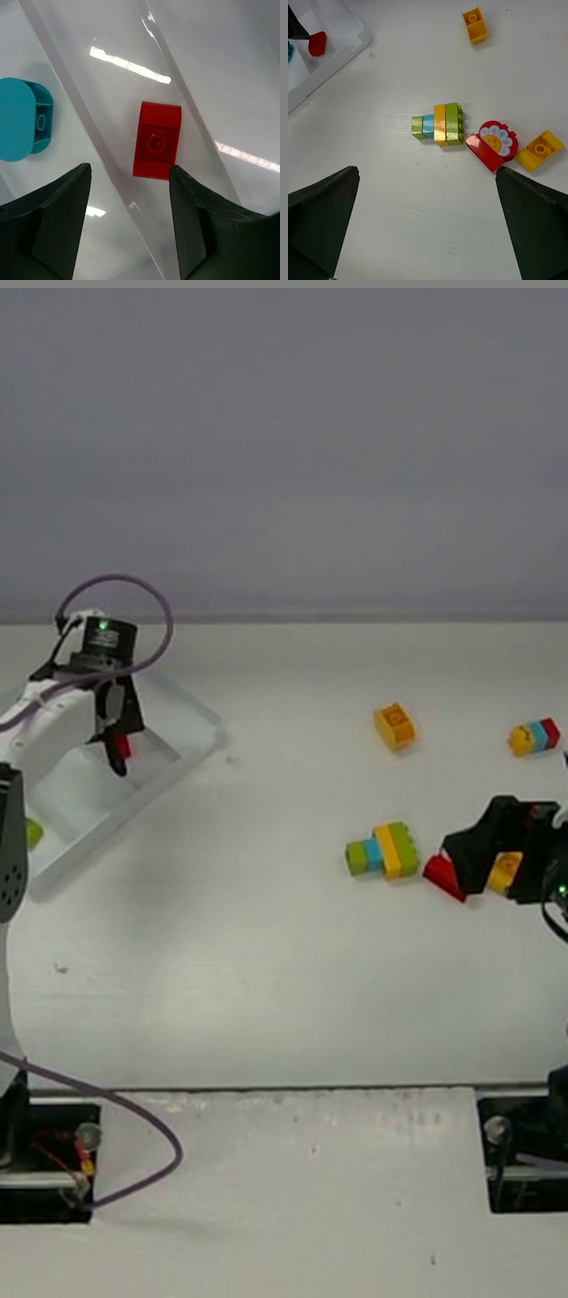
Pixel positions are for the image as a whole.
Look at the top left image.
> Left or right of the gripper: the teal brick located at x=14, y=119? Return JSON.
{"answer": "left"}
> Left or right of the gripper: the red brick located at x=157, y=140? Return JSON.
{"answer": "right"}
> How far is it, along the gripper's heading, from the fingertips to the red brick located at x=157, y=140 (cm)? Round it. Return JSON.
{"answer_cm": 3}
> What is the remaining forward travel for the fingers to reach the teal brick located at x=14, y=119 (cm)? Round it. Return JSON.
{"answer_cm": 4}
